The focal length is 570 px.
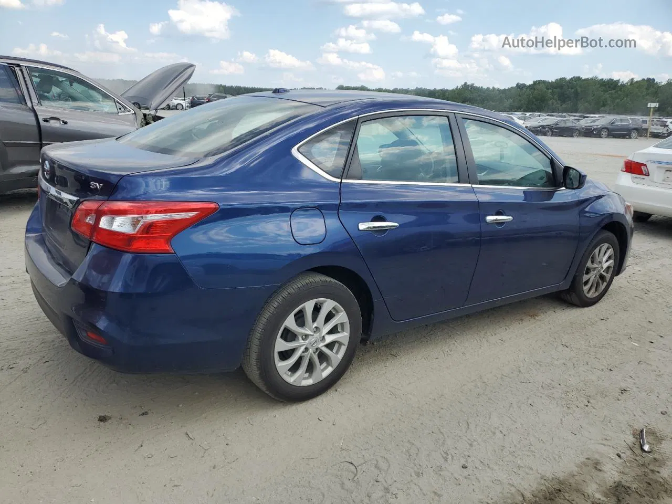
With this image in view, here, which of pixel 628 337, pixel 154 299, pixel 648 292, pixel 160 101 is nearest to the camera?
pixel 154 299

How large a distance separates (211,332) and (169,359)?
223 mm

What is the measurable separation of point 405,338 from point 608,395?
4.27 feet

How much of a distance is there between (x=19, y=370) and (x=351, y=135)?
227 cm

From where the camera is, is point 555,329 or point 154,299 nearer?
point 154,299

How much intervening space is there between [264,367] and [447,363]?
1.35 metres

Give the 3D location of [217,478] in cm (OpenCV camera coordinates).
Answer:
(-51, 98, 247)

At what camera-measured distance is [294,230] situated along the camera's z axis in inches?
107

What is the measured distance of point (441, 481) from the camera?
2.54 metres

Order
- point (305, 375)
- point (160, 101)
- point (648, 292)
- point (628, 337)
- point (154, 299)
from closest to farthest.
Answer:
point (154, 299)
point (305, 375)
point (628, 337)
point (648, 292)
point (160, 101)

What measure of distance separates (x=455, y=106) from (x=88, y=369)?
9.03 ft

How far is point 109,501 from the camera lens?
90.2 inches

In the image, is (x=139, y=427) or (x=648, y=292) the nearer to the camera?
(x=139, y=427)

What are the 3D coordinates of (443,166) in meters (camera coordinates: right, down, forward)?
(0.66, -0.52, 3.47)

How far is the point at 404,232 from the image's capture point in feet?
10.3

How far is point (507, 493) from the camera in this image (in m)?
2.49

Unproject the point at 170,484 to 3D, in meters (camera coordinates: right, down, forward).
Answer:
(-0.70, 0.98, 2.41)

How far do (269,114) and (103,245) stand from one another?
4.09ft

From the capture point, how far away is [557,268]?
13.8ft

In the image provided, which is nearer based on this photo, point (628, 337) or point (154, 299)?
point (154, 299)

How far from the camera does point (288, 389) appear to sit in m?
2.94

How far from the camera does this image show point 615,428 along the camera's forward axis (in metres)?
3.02

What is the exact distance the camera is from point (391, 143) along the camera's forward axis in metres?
3.27
